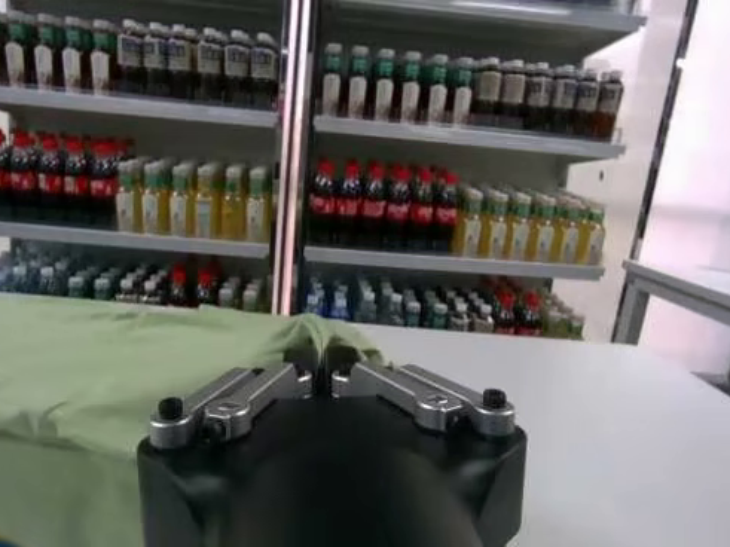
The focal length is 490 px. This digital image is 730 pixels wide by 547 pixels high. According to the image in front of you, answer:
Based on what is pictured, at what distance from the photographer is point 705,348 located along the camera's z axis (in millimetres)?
2283

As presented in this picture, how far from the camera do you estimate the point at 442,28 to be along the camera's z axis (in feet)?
4.799

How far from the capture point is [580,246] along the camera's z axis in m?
1.441

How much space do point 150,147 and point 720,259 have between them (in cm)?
227.4

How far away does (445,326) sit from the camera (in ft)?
4.788

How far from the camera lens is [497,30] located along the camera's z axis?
1454 millimetres

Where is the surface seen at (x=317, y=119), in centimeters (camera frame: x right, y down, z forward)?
(-13.0, -41.3, 130.4)

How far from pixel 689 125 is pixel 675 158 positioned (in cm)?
12.9

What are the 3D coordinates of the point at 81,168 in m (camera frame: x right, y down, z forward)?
(-0.780, -0.287, 1.282)

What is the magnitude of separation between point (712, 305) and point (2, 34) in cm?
179.0

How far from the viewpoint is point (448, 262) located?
140.3 cm

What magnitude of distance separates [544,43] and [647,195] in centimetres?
58.5

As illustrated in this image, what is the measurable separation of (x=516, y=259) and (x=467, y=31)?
700 millimetres

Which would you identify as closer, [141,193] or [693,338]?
[141,193]

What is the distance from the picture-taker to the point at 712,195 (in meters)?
2.054

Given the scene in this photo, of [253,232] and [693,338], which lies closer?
[253,232]

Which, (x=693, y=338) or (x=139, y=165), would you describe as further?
(x=693, y=338)

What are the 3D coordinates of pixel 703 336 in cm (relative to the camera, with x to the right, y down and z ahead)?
(152.4, 28.5, 228.2)

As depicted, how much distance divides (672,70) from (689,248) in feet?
3.661

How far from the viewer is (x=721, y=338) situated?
226.2cm

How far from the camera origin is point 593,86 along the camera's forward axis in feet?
4.554
